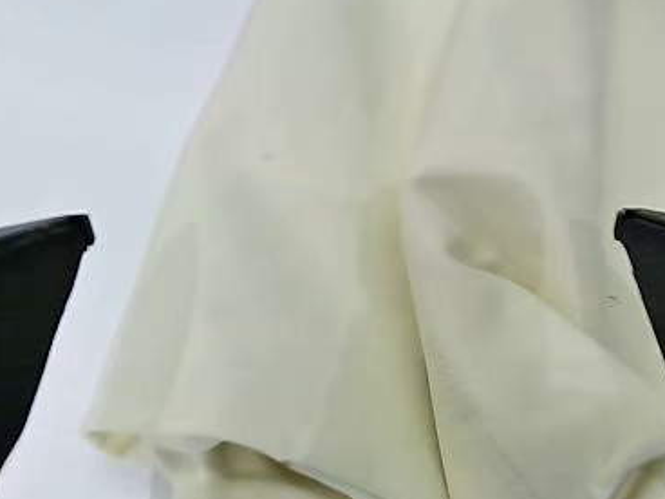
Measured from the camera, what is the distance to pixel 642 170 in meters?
0.174

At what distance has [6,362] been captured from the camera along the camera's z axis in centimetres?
8.4

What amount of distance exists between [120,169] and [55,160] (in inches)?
0.79

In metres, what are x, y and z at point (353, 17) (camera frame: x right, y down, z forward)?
(0.007, -0.083, 0.191)

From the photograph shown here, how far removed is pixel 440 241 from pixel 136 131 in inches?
4.30

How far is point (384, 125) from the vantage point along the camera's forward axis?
0.571 ft

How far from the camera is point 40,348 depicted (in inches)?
3.62

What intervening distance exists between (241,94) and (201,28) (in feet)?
0.117

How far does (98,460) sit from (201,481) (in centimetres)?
2.6

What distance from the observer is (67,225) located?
0.098 meters

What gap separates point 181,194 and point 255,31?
0.218 ft

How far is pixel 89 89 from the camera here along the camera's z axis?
0.610 ft

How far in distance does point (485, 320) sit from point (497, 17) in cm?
11.1

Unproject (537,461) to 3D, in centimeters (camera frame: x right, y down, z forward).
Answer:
(4.2, 4.4, 11.1)

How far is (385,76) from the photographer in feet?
0.598

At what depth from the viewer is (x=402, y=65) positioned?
18.4 cm

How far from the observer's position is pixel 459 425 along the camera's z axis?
0.375 feet

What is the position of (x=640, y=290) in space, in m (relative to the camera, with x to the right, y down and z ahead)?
(0.052, 0.007, 0.087)
